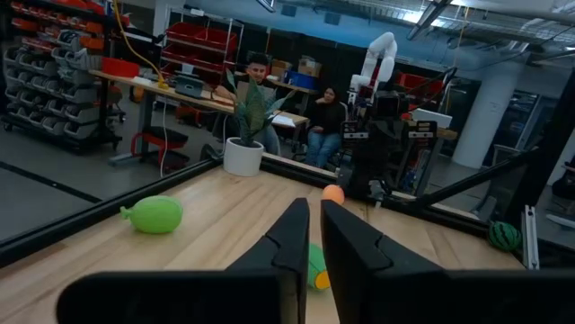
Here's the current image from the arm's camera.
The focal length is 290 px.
Answer right or left: where is the peach-coloured ball at column 332, row 190 relative to the light green ball at column 154, row 215 in the photo?
right
Toward the light green ball at column 154, row 215: does the peach-coloured ball at column 332, row 190 go closer to the camera or farther from the camera?
closer
Does the light green ball at column 154, row 215 have a width below 7 cm? Return a boolean.
true
